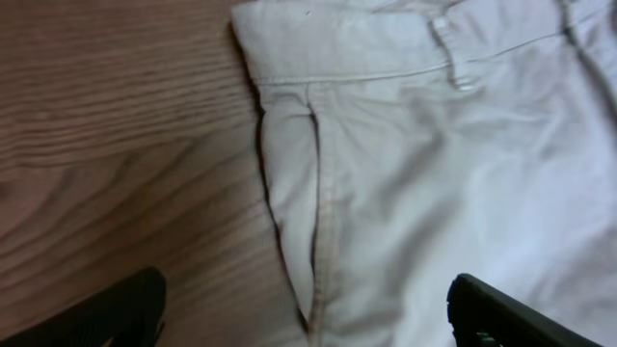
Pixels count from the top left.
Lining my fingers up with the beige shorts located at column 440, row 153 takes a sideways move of 8.6 cm right.
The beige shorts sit 20.5 cm from the camera.
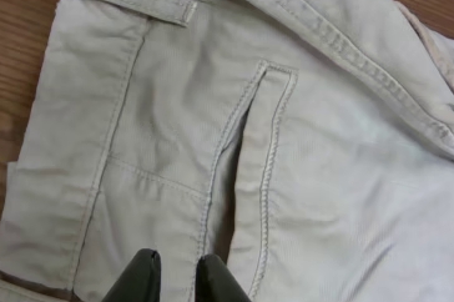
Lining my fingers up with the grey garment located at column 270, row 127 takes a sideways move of 4.1 cm right.
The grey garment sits 18.6 cm from the camera.
